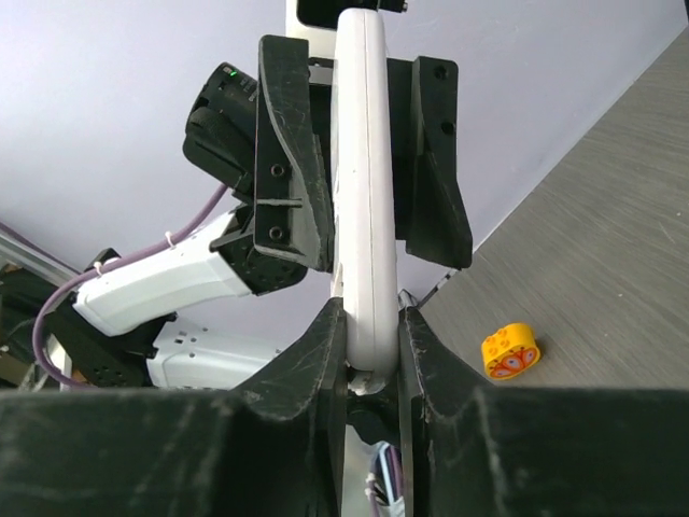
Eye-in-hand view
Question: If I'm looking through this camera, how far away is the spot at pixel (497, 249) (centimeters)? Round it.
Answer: 66 cm

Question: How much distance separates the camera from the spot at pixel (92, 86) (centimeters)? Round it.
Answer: 65 cm

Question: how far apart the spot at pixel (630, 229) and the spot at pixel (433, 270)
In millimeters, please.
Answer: 363 mm

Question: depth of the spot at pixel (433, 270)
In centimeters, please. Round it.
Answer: 80 cm

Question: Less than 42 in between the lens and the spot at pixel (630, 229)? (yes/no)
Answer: yes

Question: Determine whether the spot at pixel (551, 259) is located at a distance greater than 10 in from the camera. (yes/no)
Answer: yes

